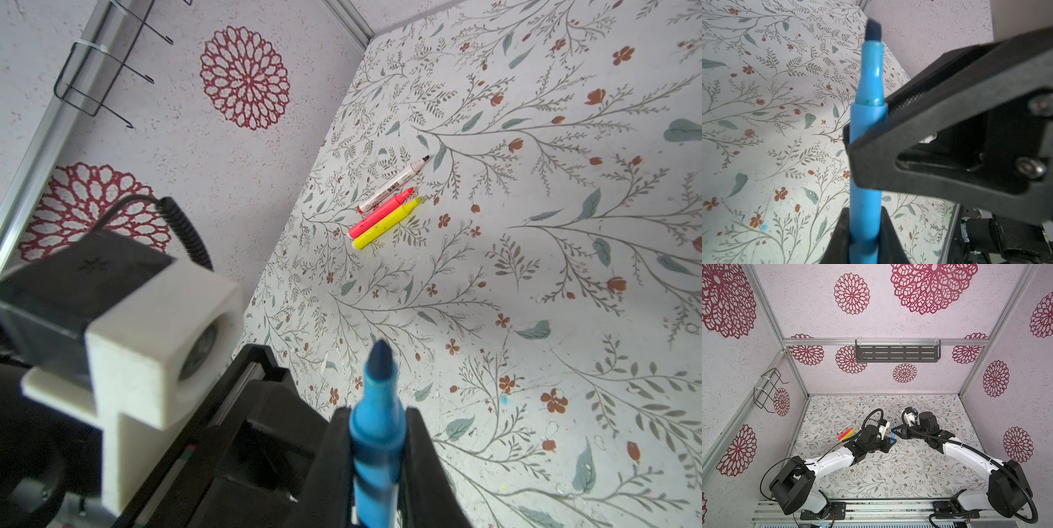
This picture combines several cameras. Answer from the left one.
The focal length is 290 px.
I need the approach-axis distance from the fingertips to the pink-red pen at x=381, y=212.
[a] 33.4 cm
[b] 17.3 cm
a
